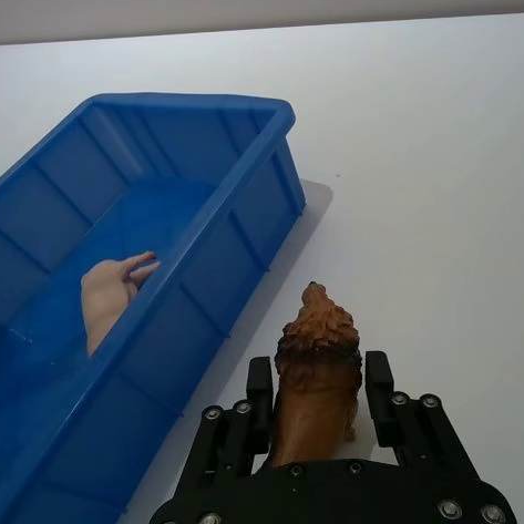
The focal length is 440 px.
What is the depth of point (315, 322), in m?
0.16
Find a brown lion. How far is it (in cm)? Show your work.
Position in the image: (319, 360)
Opposite edges: (278, 373), (361, 378)
Apparent size = √((361 − 278)² + (378 − 373)²) = 83 px
Actual size ≈ 3.1 cm
Depth = focal length × actual size / apparent size = 440 × 3.1 / 83 = 16.4 cm
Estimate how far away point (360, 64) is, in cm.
38.4
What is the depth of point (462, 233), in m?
0.25
